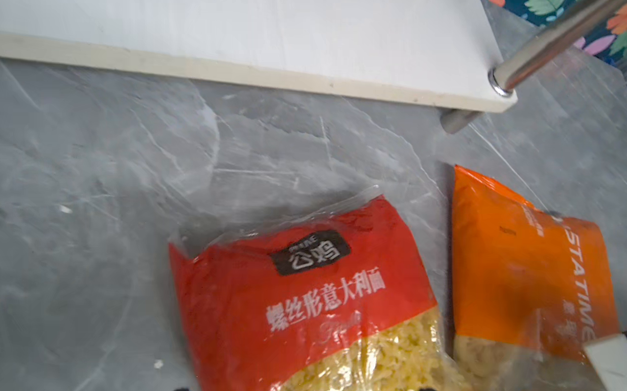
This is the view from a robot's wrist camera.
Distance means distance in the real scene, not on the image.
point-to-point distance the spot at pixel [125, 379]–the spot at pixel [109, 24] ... 18.3 cm
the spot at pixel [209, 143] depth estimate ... 25.0 cm
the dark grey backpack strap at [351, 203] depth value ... No dark grey backpack strap in this image
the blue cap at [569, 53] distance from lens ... Blue cap not found
